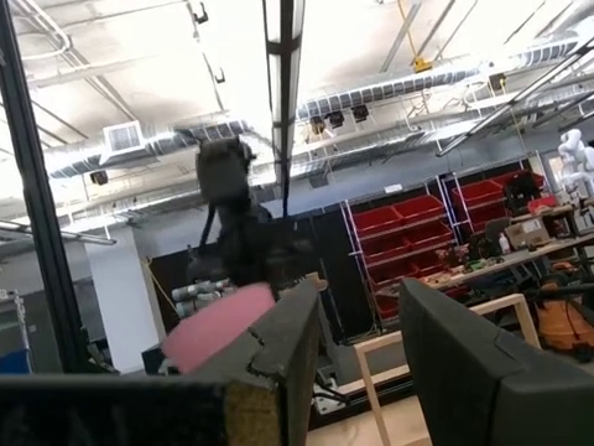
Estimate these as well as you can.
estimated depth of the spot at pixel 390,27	320.3 centimetres
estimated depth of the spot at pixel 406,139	478.9 centimetres
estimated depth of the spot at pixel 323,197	497.0 centimetres
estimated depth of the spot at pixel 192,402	3.5 centimetres
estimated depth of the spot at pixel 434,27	334.9 centimetres
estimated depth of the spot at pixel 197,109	376.1 centimetres
